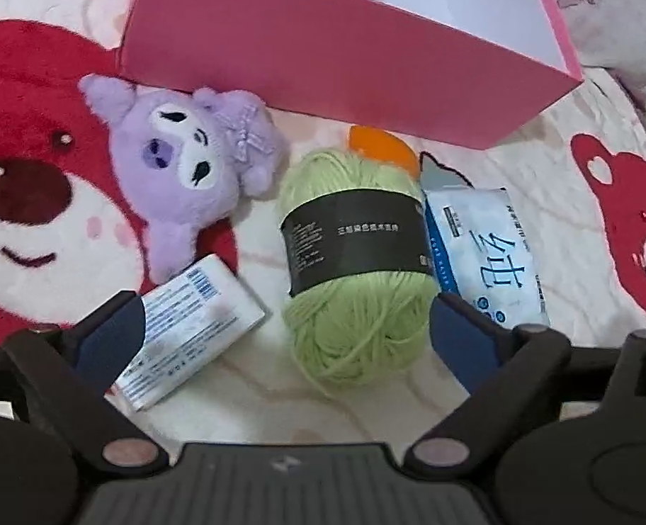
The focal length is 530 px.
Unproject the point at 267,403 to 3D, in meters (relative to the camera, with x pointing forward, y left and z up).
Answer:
(0.258, 0.027, -0.071)

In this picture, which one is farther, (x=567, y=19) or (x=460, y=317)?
(x=567, y=19)

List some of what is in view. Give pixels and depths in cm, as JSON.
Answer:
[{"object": "white soap bar", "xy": [192, 331], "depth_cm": 23.4}, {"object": "purple plush", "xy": [192, 157], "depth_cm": 24.3}, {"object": "pink box", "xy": [348, 51], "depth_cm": 26.4}, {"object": "green yarn ball", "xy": [355, 263], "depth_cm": 23.4}, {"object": "tissue pack", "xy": [489, 263], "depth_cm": 32.9}]

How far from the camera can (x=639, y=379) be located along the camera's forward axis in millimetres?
74

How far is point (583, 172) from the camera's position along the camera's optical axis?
0.448m

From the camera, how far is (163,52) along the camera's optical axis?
0.822ft

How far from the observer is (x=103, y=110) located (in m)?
0.232

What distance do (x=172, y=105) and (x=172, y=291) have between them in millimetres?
92

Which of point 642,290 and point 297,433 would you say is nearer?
point 297,433

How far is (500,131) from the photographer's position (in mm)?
365

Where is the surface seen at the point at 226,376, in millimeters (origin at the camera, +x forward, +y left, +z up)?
(254, 46, -57)

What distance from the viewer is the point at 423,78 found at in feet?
0.966

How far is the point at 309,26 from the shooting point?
0.792 feet

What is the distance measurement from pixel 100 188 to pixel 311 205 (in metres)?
0.107

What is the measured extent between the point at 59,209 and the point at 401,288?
167 mm

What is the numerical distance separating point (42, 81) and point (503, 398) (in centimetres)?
27.2

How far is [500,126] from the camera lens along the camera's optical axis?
0.358 metres

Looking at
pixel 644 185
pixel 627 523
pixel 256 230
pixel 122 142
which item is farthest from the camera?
pixel 644 185
